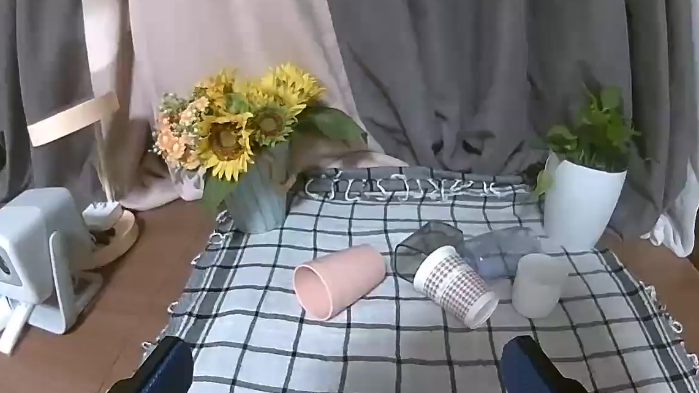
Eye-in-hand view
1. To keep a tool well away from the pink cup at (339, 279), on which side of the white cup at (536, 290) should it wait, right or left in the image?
right
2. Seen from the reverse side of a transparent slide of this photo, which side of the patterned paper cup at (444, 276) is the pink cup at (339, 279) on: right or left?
right
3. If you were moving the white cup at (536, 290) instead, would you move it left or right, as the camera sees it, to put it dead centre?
left
